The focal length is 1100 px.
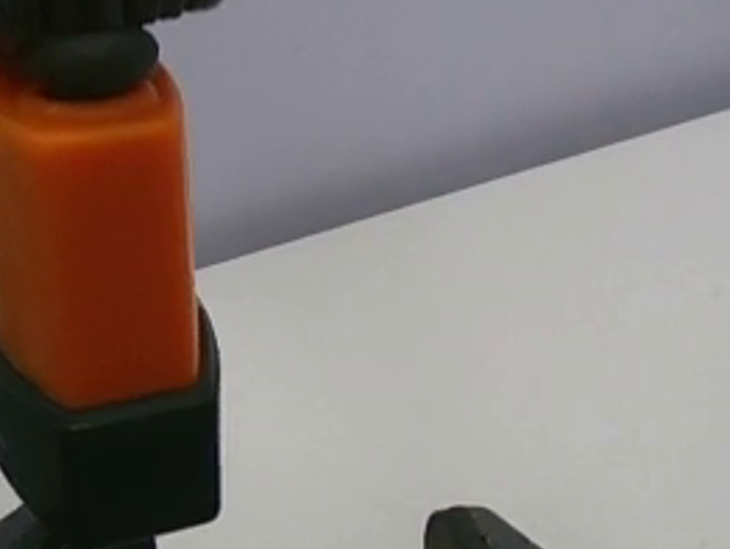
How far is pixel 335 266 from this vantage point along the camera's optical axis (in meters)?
0.735

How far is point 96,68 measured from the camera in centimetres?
9.1

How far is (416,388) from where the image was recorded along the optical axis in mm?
618

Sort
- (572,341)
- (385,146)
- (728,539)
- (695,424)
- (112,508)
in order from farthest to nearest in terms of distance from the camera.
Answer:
(385,146), (572,341), (695,424), (728,539), (112,508)

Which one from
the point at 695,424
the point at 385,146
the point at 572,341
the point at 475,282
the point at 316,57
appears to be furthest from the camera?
the point at 385,146

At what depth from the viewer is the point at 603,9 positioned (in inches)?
31.65

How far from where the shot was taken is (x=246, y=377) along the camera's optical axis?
648 mm

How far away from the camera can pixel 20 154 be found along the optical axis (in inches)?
3.57

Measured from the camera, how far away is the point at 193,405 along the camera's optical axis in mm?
103

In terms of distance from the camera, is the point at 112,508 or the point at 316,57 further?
the point at 316,57

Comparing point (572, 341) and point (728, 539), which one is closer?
point (728, 539)

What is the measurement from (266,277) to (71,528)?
0.632 meters

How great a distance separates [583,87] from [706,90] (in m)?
0.104

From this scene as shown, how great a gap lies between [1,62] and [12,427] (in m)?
0.036

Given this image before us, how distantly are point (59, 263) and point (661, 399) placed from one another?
52.1cm

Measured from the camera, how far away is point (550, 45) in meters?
0.804

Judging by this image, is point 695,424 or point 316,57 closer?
point 695,424

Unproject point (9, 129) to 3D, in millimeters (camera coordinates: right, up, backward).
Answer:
(-30, 12, -90)

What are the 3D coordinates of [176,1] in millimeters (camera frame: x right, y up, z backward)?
(-16, 22, -93)

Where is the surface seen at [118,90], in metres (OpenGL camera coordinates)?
(-0.021, 0.015, -0.093)

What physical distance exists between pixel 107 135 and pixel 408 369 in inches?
21.59

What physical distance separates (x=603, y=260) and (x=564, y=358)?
99 millimetres

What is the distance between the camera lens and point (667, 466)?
1.769ft
